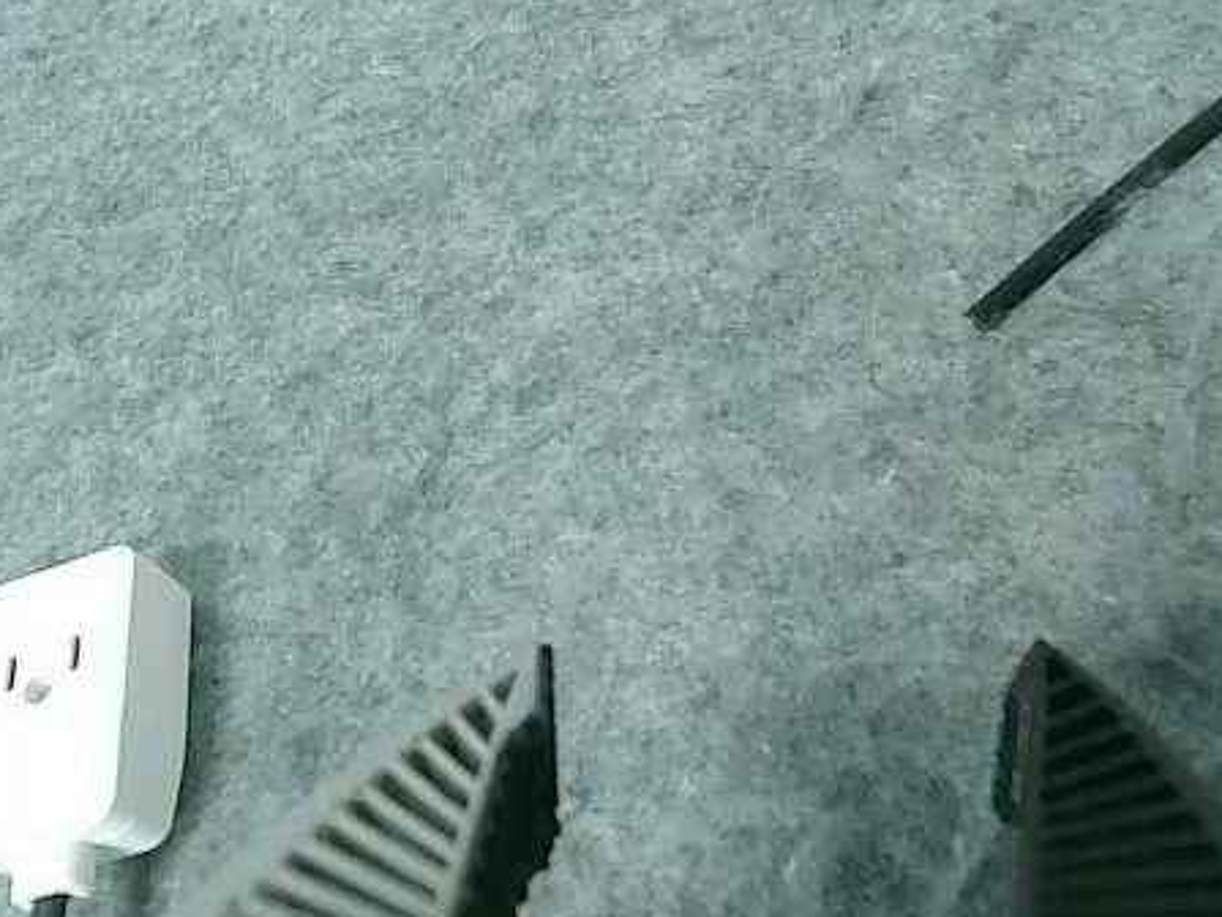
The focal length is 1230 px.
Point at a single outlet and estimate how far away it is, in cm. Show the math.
Location: (72, 702)
Opposite edges: (56, 895), (96, 553)
Span in the image = sqrt((96 - 56)^2 + (895 - 553)^2) = 344 px
Real span: about 4.9 cm
Distance from the camera = focal length * real span / span in the image = 1230 * 4.9 / 344 = 17.5 cm
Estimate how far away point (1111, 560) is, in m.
0.167
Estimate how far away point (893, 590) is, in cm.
17.3
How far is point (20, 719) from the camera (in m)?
0.177
